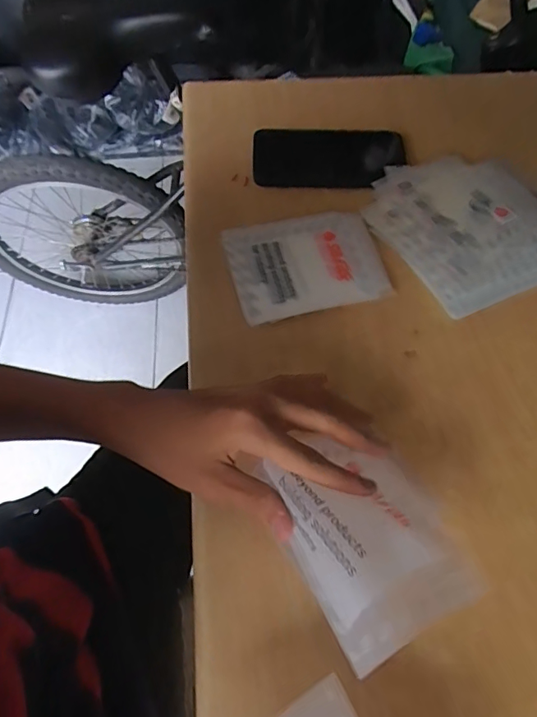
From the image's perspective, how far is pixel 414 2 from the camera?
115.0 cm

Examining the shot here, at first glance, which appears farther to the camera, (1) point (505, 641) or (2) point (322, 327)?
(2) point (322, 327)

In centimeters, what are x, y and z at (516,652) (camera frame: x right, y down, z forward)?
(15.2, 18.0, 28.9)

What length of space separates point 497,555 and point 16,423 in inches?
12.96

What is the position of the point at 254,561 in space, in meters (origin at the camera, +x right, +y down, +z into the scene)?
(-0.009, 0.136, 0.316)

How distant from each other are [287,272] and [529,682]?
329 mm

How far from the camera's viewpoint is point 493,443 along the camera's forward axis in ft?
1.150

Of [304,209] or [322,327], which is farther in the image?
[304,209]

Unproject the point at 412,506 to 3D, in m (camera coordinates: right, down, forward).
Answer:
(0.090, 0.092, 0.294)

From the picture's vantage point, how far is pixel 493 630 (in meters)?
0.295

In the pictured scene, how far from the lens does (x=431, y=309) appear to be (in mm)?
399

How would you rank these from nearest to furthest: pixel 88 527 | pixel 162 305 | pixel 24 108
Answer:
pixel 88 527 < pixel 162 305 < pixel 24 108

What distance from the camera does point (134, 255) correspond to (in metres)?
1.082

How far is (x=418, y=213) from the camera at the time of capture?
17.17 inches

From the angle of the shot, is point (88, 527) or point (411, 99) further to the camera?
point (411, 99)

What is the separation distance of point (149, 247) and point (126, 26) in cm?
50.5

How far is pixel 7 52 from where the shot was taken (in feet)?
5.035

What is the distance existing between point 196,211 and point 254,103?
0.540 feet

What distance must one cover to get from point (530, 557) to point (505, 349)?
0.520ft

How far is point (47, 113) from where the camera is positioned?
4.983 feet

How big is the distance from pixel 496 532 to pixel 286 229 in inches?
11.63

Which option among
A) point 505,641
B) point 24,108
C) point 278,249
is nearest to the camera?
point 505,641

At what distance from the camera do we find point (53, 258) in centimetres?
113.4
